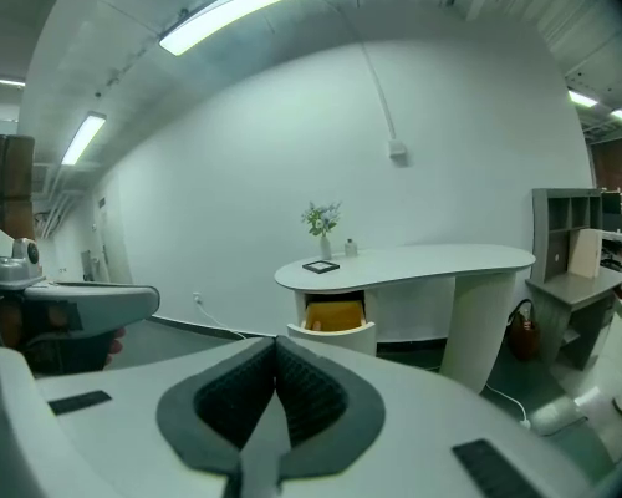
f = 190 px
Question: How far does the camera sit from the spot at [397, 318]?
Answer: 121.0cm.

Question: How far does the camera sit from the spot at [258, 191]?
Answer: 123.6cm.

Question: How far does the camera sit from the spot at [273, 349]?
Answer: 9.7cm.

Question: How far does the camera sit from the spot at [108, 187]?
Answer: 160.2cm.

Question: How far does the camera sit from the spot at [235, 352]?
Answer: 8.0cm.

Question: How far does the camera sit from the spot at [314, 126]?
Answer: 109.1cm.

